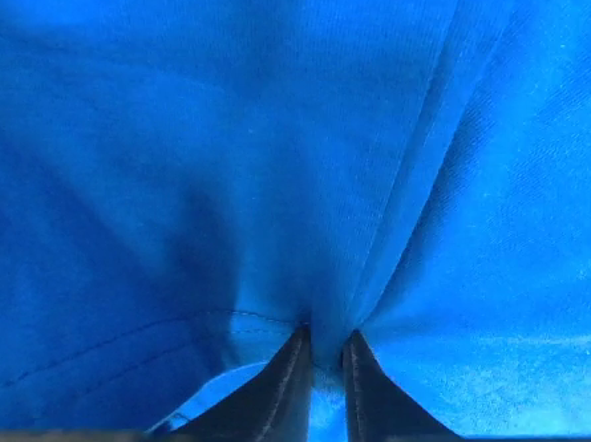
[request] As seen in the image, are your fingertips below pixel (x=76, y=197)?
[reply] Yes.
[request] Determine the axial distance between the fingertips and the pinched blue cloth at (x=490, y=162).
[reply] Roughly 0.8 cm ahead of the tips.
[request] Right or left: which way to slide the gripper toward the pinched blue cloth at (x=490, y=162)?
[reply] Confirmed: right.
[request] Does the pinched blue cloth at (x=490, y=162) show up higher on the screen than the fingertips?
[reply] Yes.
